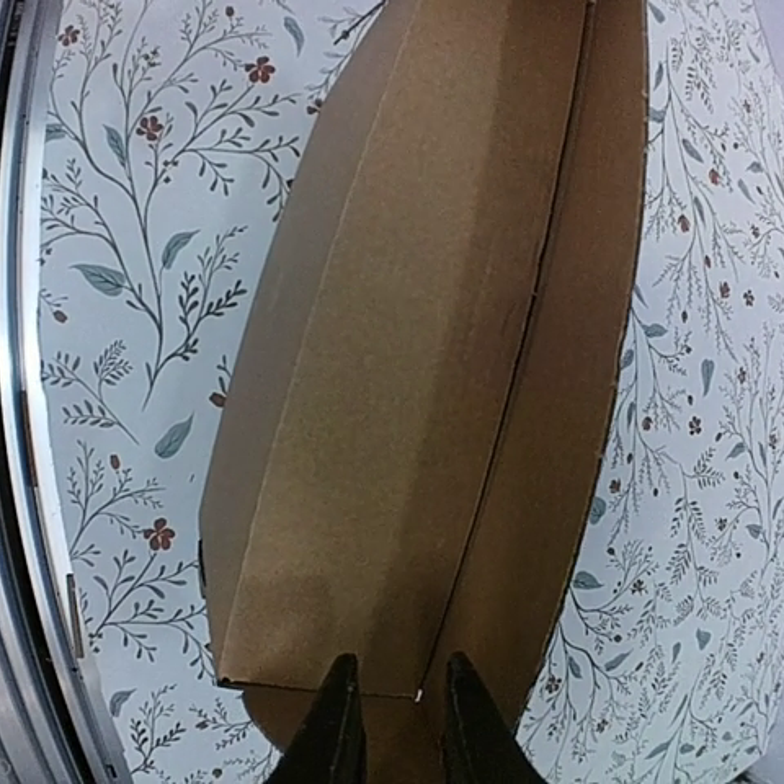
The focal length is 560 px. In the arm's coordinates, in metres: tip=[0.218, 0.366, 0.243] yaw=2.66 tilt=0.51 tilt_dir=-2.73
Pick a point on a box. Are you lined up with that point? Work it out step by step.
Box: at (404, 466)
Spot straight below the gripper: (337, 584)
Gap right in the image: about 0.019 m
Gap up in the image: about 0.030 m
Image right, in the arm's axes = (cos(yaw), sin(yaw)) = (cos(2.66), sin(2.66)) = (-0.886, 0.463)
Image up, in the arm's axes = (-sin(yaw), cos(yaw)) = (-0.463, -0.886)
Move = gap right * image right + gap up * image up = 0.019 * (-0.886, 0.463) + 0.030 * (-0.463, -0.886) = (-0.031, -0.018) m
New position = tip + move = (0.218, 0.366) + (-0.031, -0.018) = (0.187, 0.348) m
Distance to move = sqrt((-0.031)^2 + (-0.018)^2) = 0.036 m
Lined up (within 0.02 m)? 0.036 >= 0.02, so no
